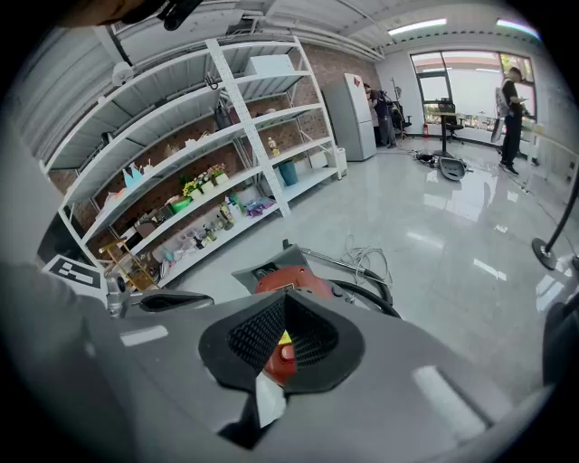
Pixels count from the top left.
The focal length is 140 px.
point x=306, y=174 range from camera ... 1.72 metres.
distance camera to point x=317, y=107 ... 1.09 metres.
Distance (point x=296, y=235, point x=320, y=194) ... 0.66 metres.
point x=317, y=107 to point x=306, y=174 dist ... 0.80 metres.
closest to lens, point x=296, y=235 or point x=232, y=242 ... Point x=296, y=235.
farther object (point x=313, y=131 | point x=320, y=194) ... Point x=313, y=131.
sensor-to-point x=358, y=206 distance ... 1.06 metres.
